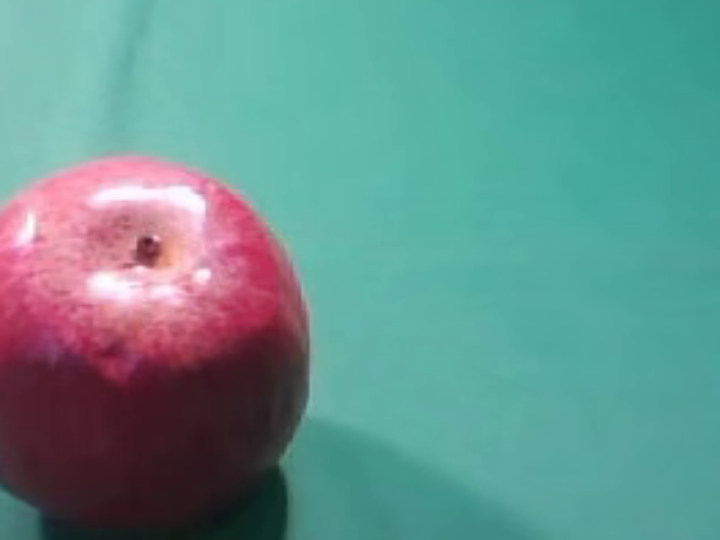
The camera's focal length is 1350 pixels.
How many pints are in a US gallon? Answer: 8 pints
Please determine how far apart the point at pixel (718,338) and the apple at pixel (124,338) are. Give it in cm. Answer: 18.2cm
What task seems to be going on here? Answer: Possibly picking up an apple
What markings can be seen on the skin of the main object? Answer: Its top has pale speckles and mottling.
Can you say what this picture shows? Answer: A shiny red apple sits on a plain green surface, partly cut off by the left edge of the picture.
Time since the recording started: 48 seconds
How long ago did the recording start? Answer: The recording started 48 seconds ago.
